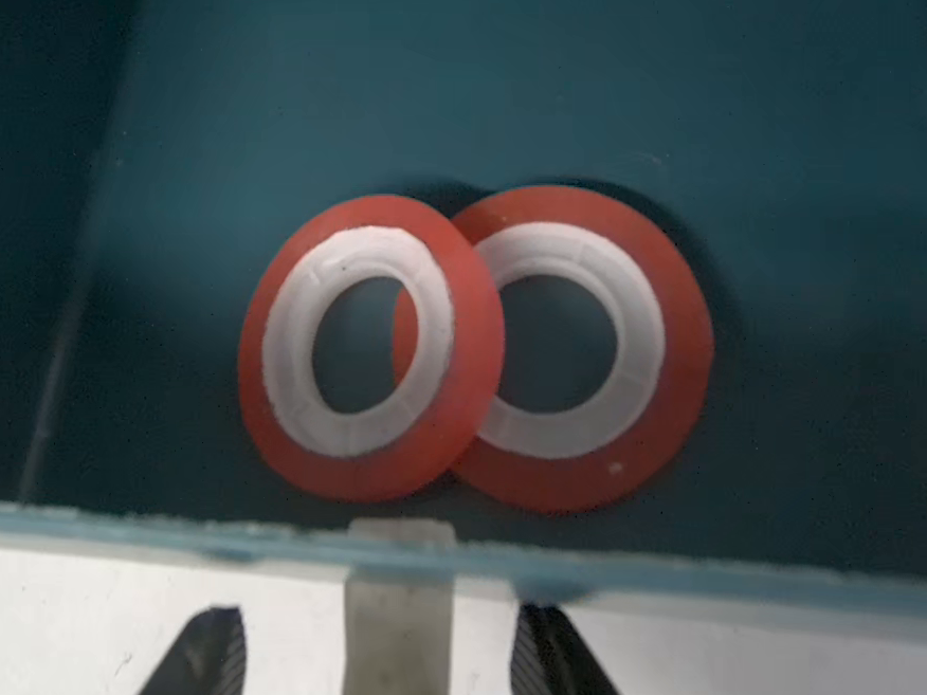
In reality, the red tape roll seen at column 371, row 456 is 4.8 centimetres wide.
